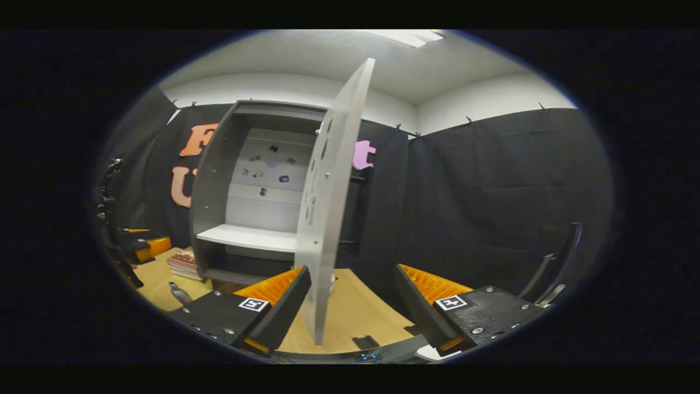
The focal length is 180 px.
Operator: In this image, which is closer: point (428, 177) or point (480, 164)?
Robot: Point (480, 164)
Operator: In this image, which is closer: point (364, 262) or point (494, 163)?
Robot: Point (494, 163)
Operator: In this image, which is closer: point (465, 236) or point (387, 213)?
Robot: Point (465, 236)
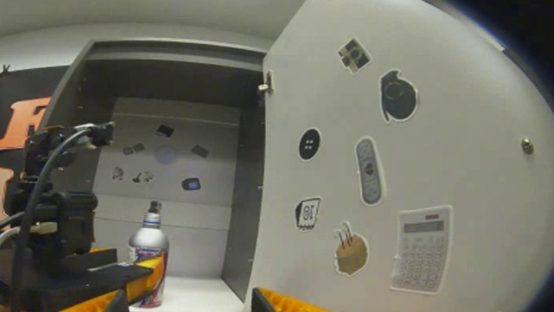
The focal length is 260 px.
Operator: In this image, which is closer: point (201, 302) or point (123, 228)?
Robot: Point (201, 302)
Operator: In this image, which is closer: point (162, 91) or point (147, 255)?
Robot: Point (147, 255)
Operator: In this image, which is closer: point (119, 132) or point (342, 39)?
Robot: Point (342, 39)
